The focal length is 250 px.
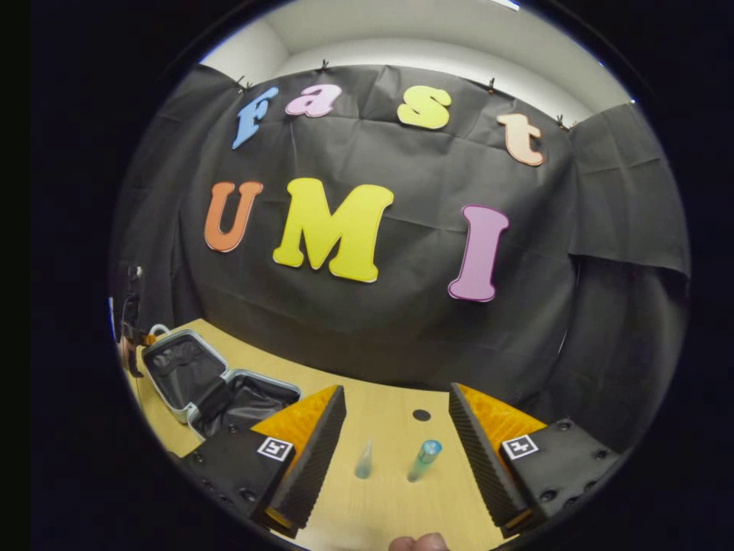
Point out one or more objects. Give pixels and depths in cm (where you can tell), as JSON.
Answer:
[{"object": "small clear blue tube", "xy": [364, 460]}, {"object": "taller blue-capped bottle", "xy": [426, 460], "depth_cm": 29.7}, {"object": "open suitcase", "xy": [173, 341]}]

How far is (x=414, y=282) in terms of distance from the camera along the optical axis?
70.7 centimetres

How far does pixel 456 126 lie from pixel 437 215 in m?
0.396

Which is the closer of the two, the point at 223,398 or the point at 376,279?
the point at 223,398

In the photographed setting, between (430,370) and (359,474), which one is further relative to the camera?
(430,370)

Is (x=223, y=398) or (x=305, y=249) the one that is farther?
(x=305, y=249)

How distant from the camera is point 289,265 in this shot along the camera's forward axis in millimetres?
813

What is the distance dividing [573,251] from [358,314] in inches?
31.70

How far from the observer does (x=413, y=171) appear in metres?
0.720

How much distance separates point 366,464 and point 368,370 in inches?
17.59

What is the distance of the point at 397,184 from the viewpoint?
28.66 inches

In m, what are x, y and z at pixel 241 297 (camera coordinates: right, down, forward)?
(-0.482, 0.082, 0.873)

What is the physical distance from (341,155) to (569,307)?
101.3 cm

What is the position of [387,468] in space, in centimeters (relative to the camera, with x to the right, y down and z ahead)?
(3.0, 46.5, 38.3)

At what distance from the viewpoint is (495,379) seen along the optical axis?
0.734 metres

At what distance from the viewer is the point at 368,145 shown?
743 millimetres

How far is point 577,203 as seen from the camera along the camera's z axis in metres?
0.666

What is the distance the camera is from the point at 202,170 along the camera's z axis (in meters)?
0.859
